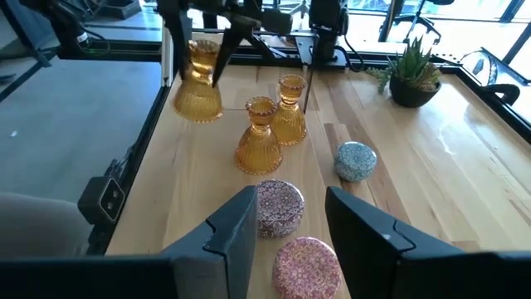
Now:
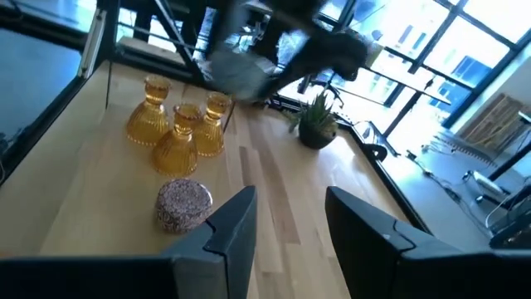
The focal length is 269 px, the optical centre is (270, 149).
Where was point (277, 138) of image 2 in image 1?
[365, 104]
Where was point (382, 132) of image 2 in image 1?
[501, 58]
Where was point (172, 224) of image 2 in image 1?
[267, 232]
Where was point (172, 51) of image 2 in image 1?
hidden
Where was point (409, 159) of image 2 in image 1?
out of view
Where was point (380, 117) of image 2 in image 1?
[496, 39]
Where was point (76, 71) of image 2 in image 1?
[160, 81]
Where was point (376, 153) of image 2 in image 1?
[501, 95]
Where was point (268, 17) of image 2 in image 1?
out of view
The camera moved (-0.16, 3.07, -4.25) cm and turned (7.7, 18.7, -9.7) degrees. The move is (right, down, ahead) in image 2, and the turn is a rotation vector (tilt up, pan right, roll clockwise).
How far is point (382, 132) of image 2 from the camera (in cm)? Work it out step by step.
In image 1: (501, 58)
Lens distortion: small
Corrected for the turn = (501, 58) rotated by (-7.7, -18.7, 9.7) degrees = (382, 135)
Shift in y = 135 − 132 = 3 px, too small to triangulate
Estimated depth ≈ 370.4 cm
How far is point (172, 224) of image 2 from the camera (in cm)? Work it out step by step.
In image 1: (267, 232)
Lens distortion: small
Corrected for the turn = (267, 232) rotated by (-7.7, -18.7, 9.7) degrees = (153, 271)
Shift in y = 271 − 224 = 47 px
Pixels from centre = 271 − 149 = 122 px
Depth = (focal length × move down − pixels from centre × move ahead) ÷ shift = (269 × 3.07 − 122 × (-4.25)) ÷ 47 = (825.83 − (-518.5)) ÷ 47 = 1344.33 ÷ 47 = 28.6 cm
